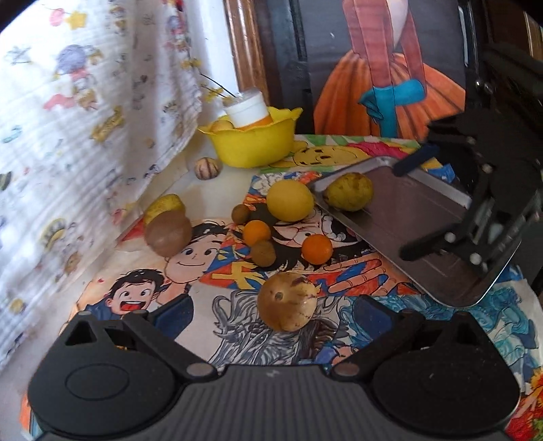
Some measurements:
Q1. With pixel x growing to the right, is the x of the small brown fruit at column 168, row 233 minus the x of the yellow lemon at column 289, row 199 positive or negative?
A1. negative

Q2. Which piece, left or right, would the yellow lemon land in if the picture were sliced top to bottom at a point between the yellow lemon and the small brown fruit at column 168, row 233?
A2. right

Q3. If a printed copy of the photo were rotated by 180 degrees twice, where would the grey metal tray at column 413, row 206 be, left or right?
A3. right

